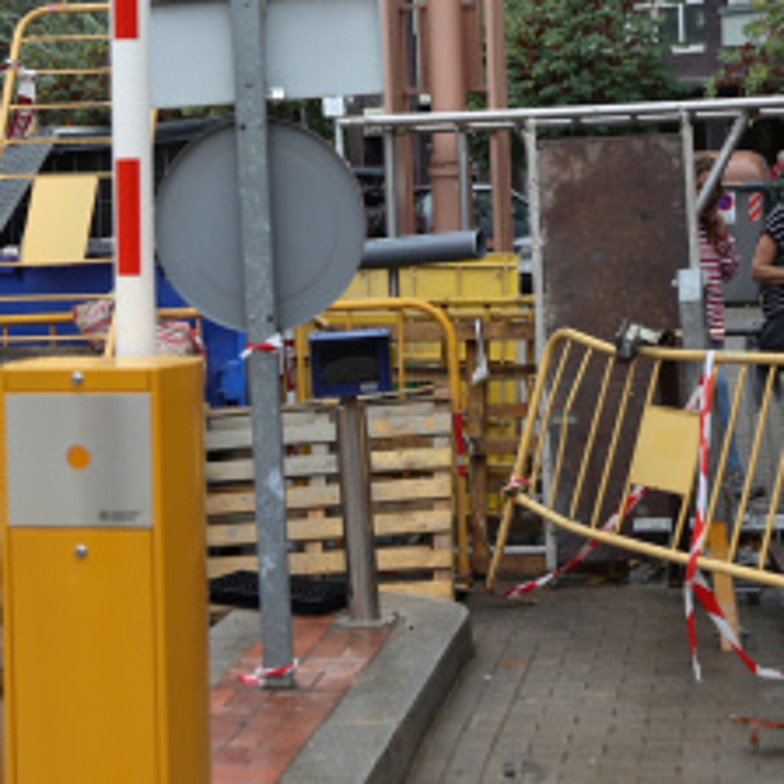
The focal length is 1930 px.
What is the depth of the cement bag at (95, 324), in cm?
1107.0
